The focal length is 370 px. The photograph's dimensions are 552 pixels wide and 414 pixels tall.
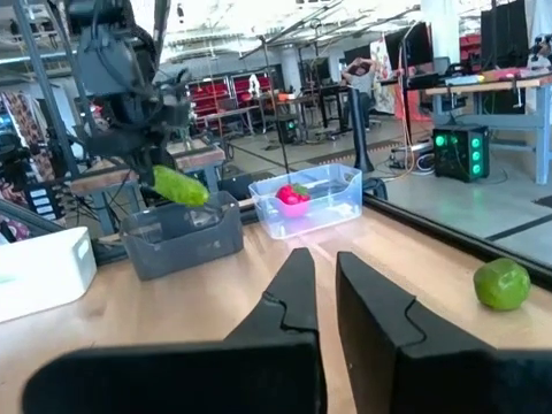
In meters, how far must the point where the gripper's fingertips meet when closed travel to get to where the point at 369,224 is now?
0.55

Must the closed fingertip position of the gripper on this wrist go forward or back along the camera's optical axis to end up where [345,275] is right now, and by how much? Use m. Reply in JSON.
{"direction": "back", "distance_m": 0.020}

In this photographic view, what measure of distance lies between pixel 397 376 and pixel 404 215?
0.59m

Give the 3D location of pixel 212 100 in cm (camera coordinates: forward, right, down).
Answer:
(464.2, -78.0, -131.2)

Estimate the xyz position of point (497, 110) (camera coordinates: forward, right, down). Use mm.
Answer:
(3536, 2175, -943)

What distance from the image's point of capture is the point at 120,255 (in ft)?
2.37

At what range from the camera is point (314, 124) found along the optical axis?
504.8 centimetres

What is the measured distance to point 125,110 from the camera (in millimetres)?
513

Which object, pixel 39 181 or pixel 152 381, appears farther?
pixel 39 181

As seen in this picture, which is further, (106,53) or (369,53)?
(369,53)

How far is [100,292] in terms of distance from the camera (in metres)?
0.59

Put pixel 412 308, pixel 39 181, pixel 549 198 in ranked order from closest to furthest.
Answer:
pixel 412 308
pixel 39 181
pixel 549 198

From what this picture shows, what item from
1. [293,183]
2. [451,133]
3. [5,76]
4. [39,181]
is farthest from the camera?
[5,76]

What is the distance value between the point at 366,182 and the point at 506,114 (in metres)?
3.43

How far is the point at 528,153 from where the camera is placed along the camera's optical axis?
12.682ft

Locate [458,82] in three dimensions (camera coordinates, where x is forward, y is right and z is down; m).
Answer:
(3.377, 1.700, -1.163)

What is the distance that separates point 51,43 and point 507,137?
4.89 metres

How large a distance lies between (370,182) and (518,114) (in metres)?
3.38

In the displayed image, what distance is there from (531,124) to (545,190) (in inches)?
26.59

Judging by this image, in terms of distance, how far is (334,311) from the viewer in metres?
0.43

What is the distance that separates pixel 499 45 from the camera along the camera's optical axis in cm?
337.1

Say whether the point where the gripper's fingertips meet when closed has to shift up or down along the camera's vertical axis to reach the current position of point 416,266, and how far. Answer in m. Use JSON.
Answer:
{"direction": "down", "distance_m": 0.060}

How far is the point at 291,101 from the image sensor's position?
4875 mm

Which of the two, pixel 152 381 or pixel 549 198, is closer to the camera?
pixel 152 381

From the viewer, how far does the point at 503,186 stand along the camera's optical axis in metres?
3.21

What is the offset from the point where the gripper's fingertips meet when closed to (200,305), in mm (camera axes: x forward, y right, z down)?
(389, -115, 111)

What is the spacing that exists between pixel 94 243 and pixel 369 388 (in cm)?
74.5
